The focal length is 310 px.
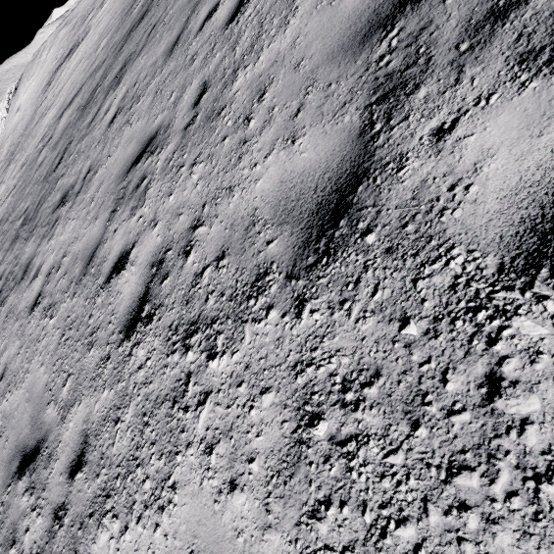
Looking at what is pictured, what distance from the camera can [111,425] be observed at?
2759 millimetres

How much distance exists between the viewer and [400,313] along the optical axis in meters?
1.41

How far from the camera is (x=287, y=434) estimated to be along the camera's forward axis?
1.61 m

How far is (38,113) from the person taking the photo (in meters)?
21.5

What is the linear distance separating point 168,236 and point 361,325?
2.35 metres

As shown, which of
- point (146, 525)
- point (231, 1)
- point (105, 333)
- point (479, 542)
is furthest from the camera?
point (231, 1)

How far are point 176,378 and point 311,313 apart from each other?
1250mm

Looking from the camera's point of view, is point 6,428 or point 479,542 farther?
point 6,428

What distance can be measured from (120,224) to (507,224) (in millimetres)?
4352

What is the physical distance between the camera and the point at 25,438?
402 centimetres

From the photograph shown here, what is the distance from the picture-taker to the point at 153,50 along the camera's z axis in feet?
21.9

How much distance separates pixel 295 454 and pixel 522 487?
35.4 inches

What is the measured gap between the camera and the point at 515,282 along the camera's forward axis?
45.6 inches

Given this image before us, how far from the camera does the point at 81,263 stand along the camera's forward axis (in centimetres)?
486

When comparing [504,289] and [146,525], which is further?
[146,525]

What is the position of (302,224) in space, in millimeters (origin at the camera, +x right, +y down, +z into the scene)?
(166, -340, 1989)

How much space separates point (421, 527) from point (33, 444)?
14.3ft

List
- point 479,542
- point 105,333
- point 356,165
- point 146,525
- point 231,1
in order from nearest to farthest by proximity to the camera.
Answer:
1. point 479,542
2. point 356,165
3. point 146,525
4. point 105,333
5. point 231,1

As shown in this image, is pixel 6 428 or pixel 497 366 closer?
pixel 497 366

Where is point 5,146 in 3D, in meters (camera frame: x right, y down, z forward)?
(-23.55, -11.36, 27.61)

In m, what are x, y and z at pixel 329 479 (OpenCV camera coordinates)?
(0.24, 0.89, 1.40)

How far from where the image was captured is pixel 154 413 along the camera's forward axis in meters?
2.40

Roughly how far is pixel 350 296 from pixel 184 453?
4.83 ft
